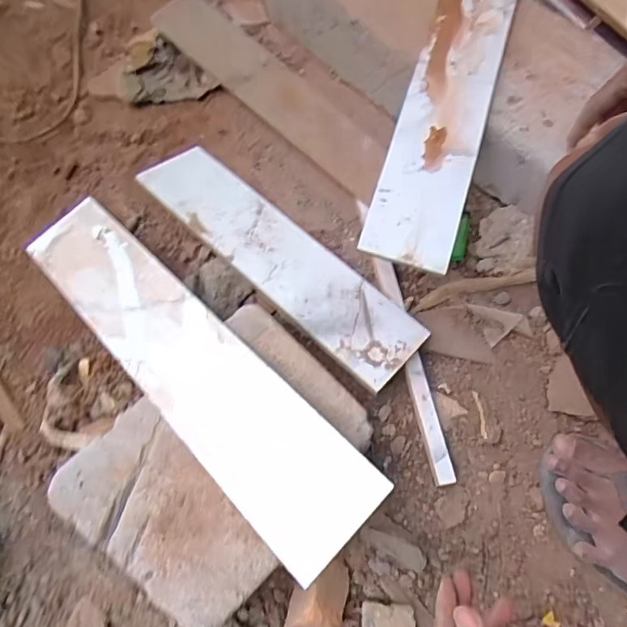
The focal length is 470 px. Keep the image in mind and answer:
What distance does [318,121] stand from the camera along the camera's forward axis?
613mm

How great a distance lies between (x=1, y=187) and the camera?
594mm

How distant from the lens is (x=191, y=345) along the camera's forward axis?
0.46 m

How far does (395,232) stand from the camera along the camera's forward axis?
1.551ft

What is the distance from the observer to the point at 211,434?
0.42m

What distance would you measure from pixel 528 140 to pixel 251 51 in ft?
1.24

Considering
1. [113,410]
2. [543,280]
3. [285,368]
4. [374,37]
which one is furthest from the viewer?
[374,37]

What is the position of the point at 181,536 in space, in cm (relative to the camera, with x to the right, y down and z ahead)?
(-11.3, 19.1, 40.3)

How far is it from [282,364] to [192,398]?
0.294 feet

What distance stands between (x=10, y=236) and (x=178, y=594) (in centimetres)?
45.8

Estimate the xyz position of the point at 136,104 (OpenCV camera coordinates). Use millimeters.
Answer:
(-234, -276, 625)

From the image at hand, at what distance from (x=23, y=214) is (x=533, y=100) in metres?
0.62

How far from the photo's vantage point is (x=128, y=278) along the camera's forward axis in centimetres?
51.5

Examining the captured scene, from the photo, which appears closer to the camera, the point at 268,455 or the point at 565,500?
the point at 268,455

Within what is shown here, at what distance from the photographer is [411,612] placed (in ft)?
1.38

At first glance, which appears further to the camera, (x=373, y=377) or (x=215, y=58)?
(x=215, y=58)

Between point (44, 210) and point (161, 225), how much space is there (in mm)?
154

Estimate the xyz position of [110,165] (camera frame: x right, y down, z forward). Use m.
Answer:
(-0.265, -0.193, 0.616)

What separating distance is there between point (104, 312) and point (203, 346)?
5.02 inches

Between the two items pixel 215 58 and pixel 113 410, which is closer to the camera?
pixel 113 410

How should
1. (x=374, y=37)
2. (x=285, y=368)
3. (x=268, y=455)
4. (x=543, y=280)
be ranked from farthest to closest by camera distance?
1. (x=374, y=37)
2. (x=285, y=368)
3. (x=268, y=455)
4. (x=543, y=280)

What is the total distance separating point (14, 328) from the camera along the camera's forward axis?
1.763ft

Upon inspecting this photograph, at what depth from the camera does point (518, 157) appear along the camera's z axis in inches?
20.70
